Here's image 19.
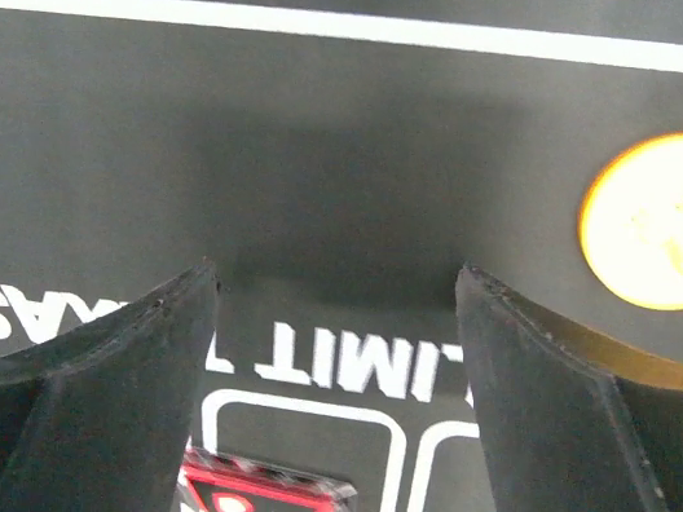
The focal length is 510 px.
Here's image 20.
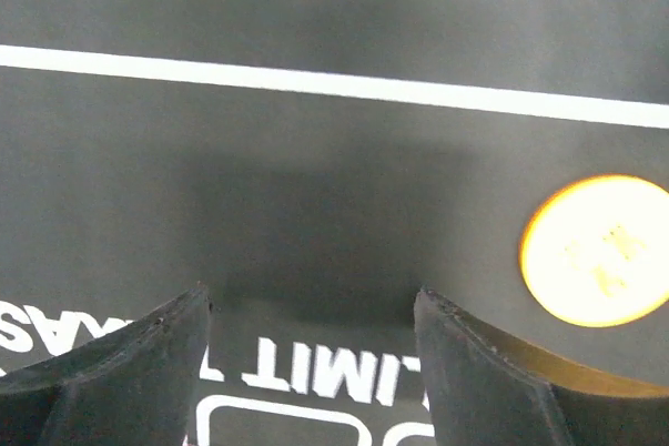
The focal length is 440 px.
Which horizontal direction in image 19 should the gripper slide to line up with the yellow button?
Right
